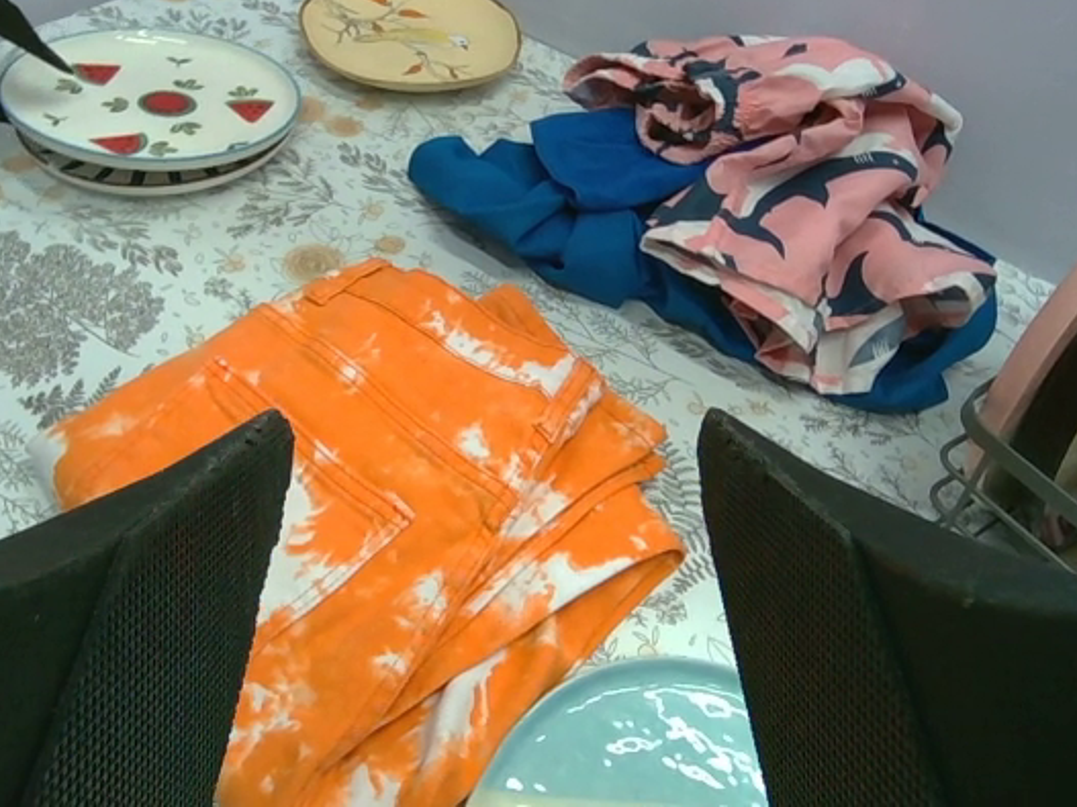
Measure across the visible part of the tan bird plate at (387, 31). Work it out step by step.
True size ≈ 19.2 cm
Opposite edges: (303, 33), (520, 33)
Size in pixels = 520 − 303 = 217 px
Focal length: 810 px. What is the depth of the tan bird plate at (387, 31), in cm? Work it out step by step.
Depth = focal length × true size / size in pixels = 810 × 19.2 / 217 = 71.7 cm
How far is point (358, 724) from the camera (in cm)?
32.4
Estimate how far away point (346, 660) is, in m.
0.341
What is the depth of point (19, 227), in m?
0.527
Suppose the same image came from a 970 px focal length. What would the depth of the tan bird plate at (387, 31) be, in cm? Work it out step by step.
Depth = focal length × true size / size in pixels = 970 × 19.2 / 217 = 85.8 cm
